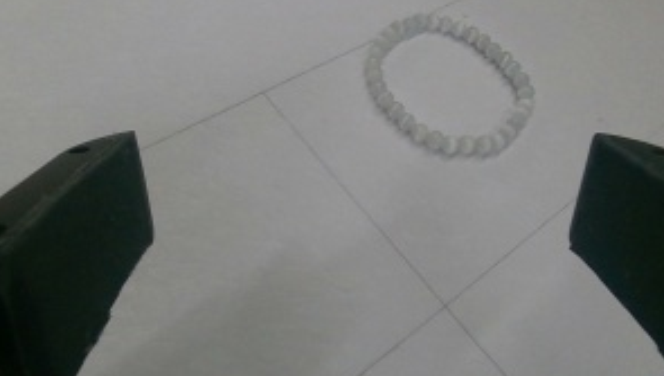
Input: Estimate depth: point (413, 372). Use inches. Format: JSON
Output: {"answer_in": 5.0}
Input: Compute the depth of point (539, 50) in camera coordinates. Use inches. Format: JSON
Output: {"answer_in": 7.9}
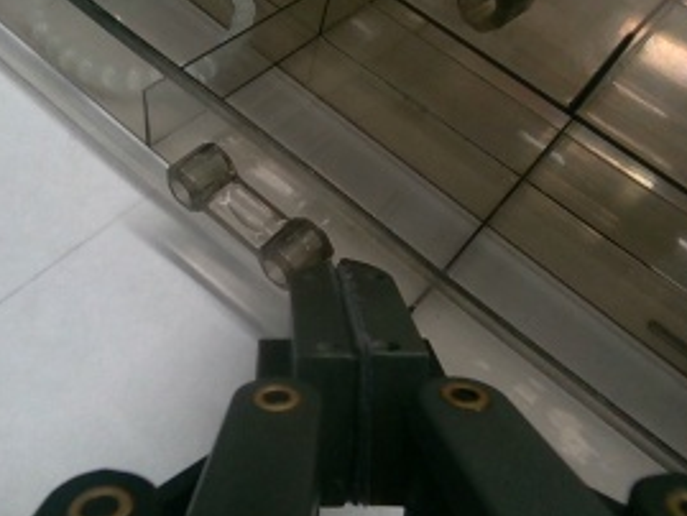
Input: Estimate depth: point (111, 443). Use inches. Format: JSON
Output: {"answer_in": 3.8}
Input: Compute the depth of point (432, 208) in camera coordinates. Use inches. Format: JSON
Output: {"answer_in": 5.8}
